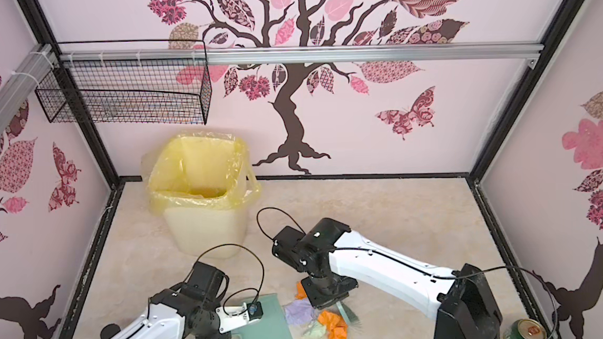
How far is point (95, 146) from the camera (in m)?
1.120
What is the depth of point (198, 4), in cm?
86.2
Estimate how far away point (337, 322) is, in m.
0.871
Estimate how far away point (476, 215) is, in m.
1.138
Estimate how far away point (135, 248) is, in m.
1.074
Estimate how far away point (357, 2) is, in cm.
86.8
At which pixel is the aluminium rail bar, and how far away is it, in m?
(32, 78), 0.812 m
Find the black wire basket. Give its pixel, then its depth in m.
(116, 81), 0.957 m
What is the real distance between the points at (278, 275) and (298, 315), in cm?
13.4
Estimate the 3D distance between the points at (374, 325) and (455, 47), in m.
0.709
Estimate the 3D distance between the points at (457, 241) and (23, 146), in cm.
111.3
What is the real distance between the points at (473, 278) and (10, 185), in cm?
88.4
